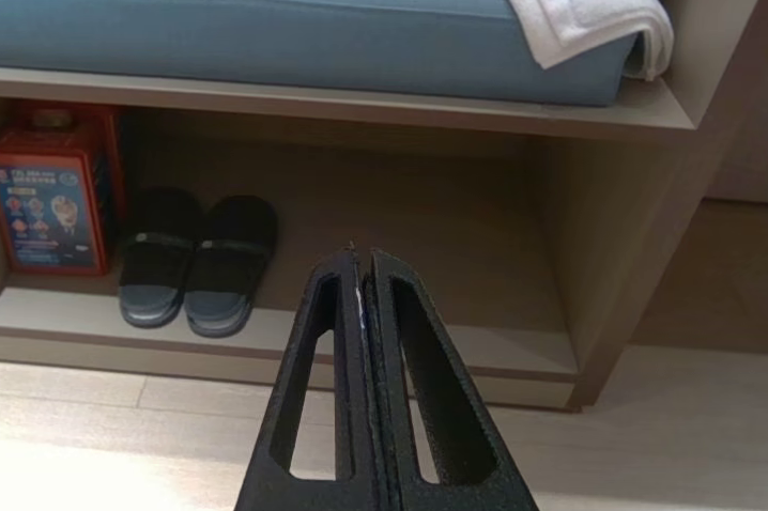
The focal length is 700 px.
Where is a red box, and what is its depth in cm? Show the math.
Position in the image: (48, 170)
Edge pixels: (40, 122), (65, 273)
Apparent size = √((65 - 40)² + (273 - 122)²) = 153 px
Real size ≈ 20.4 cm
Distance = focal length · real size / apparent size = 700 · 20.4 / 153 = 93.3 cm
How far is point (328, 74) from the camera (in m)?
0.665
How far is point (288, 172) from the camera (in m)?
1.169
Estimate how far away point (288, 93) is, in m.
0.668
